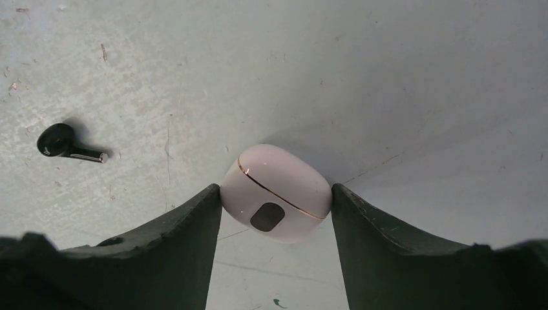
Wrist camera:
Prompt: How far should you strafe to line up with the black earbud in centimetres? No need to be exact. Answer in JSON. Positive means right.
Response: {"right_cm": -11}

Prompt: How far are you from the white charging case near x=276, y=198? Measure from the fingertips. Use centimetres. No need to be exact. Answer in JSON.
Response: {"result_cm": 2}

